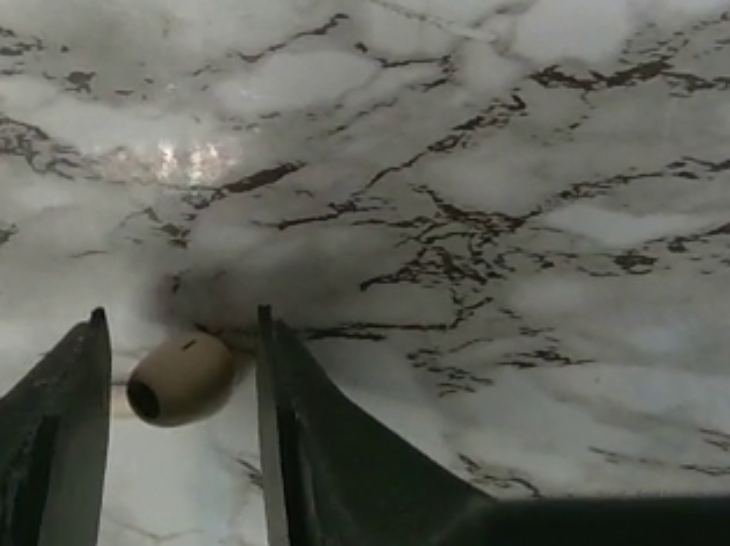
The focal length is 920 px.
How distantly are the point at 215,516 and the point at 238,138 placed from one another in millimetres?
77

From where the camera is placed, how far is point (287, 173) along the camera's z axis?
13.8 cm

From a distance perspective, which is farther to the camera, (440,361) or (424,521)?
(440,361)

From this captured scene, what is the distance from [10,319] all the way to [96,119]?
47 mm

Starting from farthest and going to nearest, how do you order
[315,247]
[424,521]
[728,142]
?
1. [315,247]
2. [728,142]
3. [424,521]

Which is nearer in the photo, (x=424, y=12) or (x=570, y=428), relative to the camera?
(x=424, y=12)

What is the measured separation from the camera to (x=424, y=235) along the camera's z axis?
13.8 cm

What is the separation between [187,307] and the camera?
154 millimetres

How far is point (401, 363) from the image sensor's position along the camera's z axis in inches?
5.85

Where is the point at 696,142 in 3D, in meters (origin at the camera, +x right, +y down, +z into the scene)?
(0.042, -0.017, 0.123)

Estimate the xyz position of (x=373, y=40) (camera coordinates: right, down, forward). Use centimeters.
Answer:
(0.1, -3.2, 12.6)

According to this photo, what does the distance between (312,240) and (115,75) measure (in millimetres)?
40

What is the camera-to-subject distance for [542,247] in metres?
0.134

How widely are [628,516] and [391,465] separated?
2.15 inches

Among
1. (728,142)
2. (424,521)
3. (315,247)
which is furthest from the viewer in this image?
(315,247)

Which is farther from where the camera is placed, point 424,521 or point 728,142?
point 728,142

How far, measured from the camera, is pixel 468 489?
0.276 feet

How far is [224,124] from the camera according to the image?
136 millimetres

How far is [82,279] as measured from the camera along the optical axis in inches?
6.15

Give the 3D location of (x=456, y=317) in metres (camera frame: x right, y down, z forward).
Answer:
(0.013, 0.007, 0.143)

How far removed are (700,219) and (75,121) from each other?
0.093 meters

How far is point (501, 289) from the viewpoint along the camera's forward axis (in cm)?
13.9

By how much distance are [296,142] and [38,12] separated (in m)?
0.046
